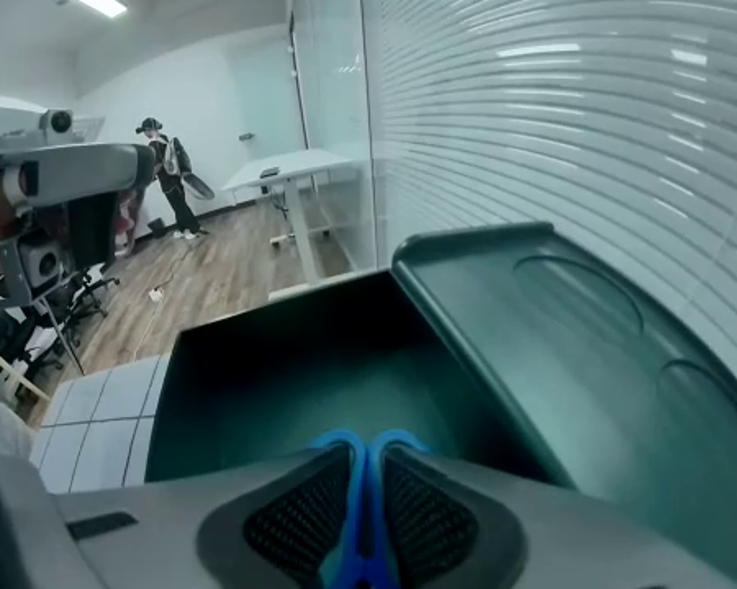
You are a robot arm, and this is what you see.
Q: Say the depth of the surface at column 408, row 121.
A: 58.5 cm
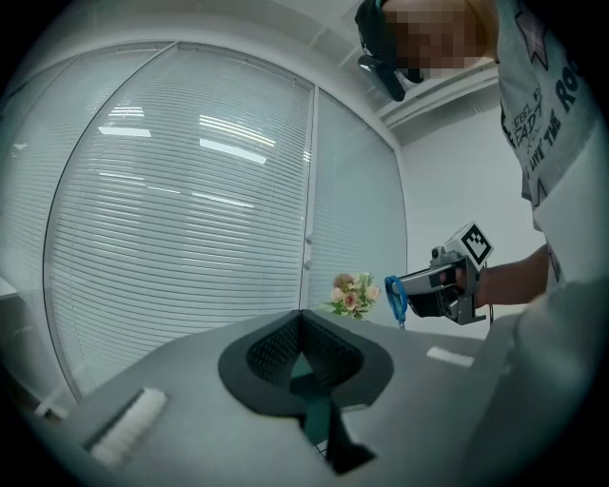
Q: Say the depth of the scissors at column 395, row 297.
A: 19.9 cm
